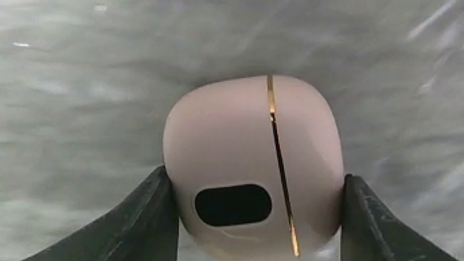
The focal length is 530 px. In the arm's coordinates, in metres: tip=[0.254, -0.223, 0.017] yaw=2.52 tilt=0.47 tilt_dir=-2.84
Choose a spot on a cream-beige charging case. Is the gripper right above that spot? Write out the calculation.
Cream-beige charging case: pixel (252, 144)
Where the gripper would land: (266, 183)
Offset right in the image ≈ -0.005 m
Offset up in the image ≈ 0.020 m
Image right, in the arm's axes = (cos(yaw), sin(yaw)) = (cos(2.52), sin(2.52)) = (-0.813, 0.582)
Image up, in the arm's axes = (-sin(yaw), cos(yaw)) = (-0.582, -0.813)
Move = offset right * image right + offset up * image up = -0.005 * (-0.813, 0.582) + 0.020 * (-0.582, -0.813) = (-0.008, -0.019) m
New position = tip + move = (0.254, -0.223) + (-0.008, -0.019) = (0.246, -0.242) m
Distance to move = sqrt((-0.008)^2 + (-0.019)^2) = 0.021 m
Lined up (within 0.02 m)? 0.021 >= 0.02, so no
